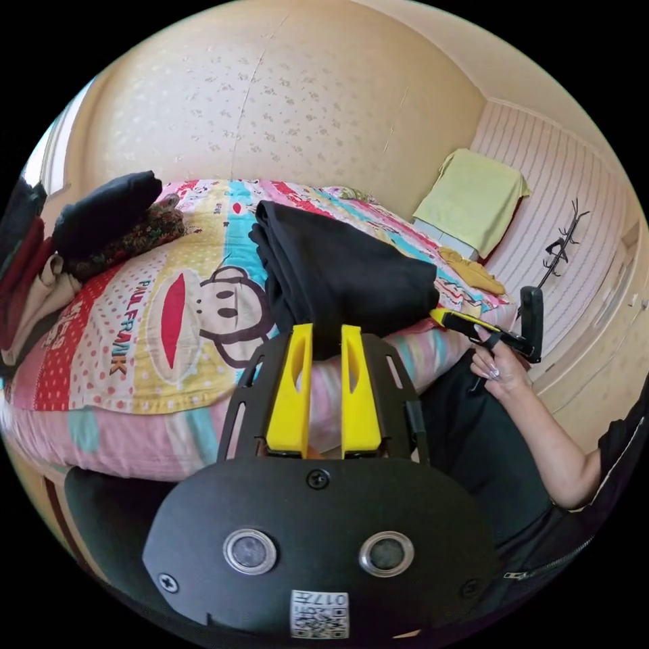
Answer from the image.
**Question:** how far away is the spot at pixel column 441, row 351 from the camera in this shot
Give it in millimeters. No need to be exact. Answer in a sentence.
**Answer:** The depth is 339 mm.

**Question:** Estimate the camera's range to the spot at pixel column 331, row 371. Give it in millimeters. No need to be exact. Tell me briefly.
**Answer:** Around 222 mm.

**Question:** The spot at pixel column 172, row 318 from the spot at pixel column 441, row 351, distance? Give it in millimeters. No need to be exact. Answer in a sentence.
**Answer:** I'd say 458 mm.

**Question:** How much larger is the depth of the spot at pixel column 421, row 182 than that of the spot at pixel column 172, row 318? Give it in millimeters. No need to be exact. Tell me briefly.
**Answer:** Just about 1575 mm.

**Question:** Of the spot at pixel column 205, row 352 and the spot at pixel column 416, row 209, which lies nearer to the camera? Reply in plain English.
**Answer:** The spot at pixel column 205, row 352, by the look of it.

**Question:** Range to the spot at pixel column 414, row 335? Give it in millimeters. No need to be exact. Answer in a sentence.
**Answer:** The depth is 312 mm.

